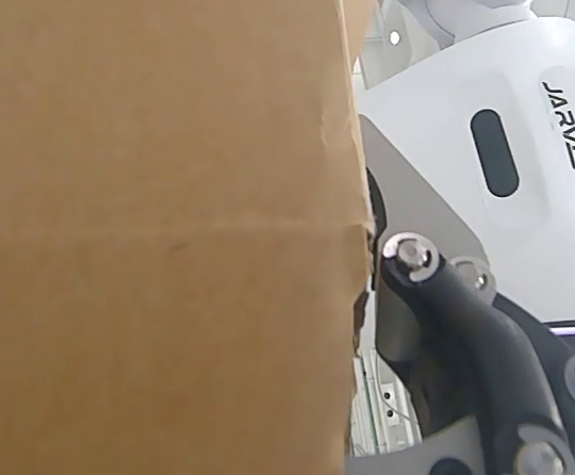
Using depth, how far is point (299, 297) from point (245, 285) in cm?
0.6 cm

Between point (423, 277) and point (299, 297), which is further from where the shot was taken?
Point (423, 277)

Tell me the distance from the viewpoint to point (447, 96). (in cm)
39.2 cm

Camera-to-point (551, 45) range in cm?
37.4 cm

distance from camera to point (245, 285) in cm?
5.8 cm

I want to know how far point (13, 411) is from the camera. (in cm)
5.6 cm

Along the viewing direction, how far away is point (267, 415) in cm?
5.6 cm

